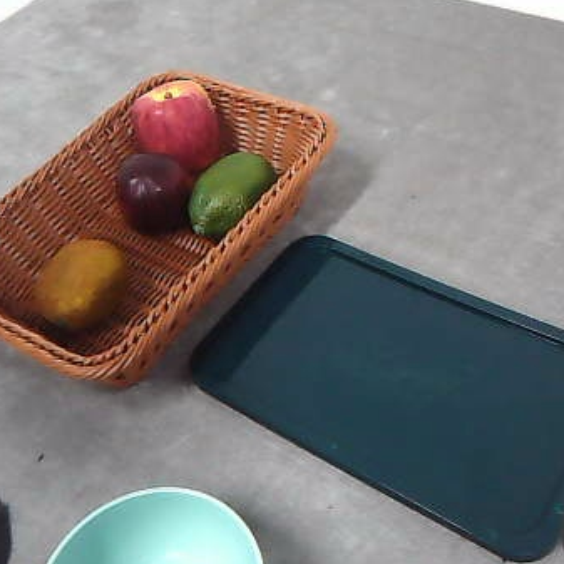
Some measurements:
Operator: Find a red apple. Give the pixel, then the depth in centimeters.
Robot: (176,121), 59.5 cm
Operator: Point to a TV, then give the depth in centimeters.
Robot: This image doesn't seem to have a TV in it.
Operator: Give a pixel on a wicker basket, and its distance along the optical axis in centimeters.
Robot: (7,243), 57.9 cm
Operator: Point to the dark purple fruit.
Robot: (153,188)
